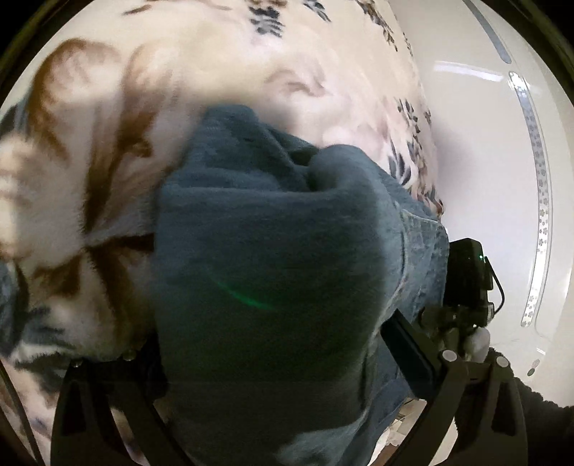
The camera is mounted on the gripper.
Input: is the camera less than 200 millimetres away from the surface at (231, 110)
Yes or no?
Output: yes
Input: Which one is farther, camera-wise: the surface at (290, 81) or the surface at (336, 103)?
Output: the surface at (336, 103)
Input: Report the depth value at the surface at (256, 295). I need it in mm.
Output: roughly 77 millimetres
